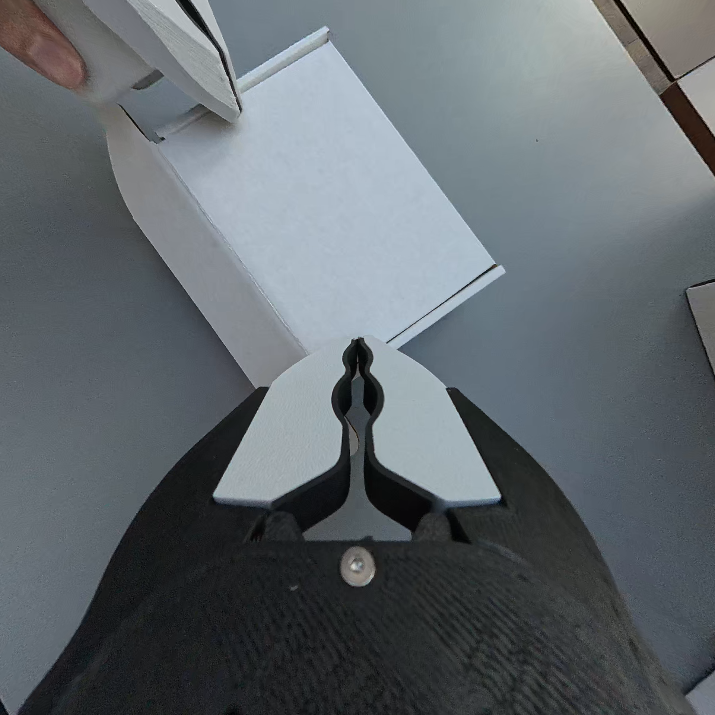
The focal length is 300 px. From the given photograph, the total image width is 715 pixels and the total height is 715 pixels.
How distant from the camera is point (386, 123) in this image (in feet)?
0.507

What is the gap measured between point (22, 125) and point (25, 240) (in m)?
0.077

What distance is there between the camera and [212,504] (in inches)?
2.49

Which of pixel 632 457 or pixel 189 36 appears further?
pixel 632 457

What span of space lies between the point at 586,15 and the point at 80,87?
13.47 inches

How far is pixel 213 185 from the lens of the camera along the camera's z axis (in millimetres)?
147

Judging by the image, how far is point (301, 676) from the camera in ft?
0.128

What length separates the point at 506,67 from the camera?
0.727ft

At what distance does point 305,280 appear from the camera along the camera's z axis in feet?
0.482

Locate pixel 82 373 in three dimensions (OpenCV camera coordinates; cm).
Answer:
(-17.2, 1.0, 18.8)

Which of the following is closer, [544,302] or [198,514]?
[198,514]

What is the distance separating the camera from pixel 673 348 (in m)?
0.213

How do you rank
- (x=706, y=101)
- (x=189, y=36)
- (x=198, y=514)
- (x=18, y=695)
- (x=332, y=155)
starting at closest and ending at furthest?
(x=198, y=514), (x=189, y=36), (x=332, y=155), (x=18, y=695), (x=706, y=101)

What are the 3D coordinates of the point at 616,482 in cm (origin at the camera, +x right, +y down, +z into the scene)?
(17.5, 8.4, 20.3)

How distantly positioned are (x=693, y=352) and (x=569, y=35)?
25.3cm

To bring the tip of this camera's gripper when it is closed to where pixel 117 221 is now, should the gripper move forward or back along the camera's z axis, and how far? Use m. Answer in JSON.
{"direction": "forward", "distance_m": 0.051}

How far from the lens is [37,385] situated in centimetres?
18.6

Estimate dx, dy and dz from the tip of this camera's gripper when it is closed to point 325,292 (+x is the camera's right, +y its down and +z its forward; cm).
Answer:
(-1.6, -2.4, 0.2)

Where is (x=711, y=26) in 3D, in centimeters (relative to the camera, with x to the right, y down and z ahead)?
(27.7, -25.9, 23.5)

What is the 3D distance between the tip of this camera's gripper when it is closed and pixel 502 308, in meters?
0.122

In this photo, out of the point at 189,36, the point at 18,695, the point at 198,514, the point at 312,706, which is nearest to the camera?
the point at 312,706

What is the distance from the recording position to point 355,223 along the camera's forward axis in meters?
0.150

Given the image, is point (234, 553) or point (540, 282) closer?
point (234, 553)

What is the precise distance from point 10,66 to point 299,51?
208 millimetres

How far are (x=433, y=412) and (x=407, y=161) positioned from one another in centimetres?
13.4

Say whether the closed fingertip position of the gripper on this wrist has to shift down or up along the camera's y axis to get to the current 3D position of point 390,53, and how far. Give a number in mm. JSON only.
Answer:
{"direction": "up", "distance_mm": 212}

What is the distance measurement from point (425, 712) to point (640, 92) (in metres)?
0.371
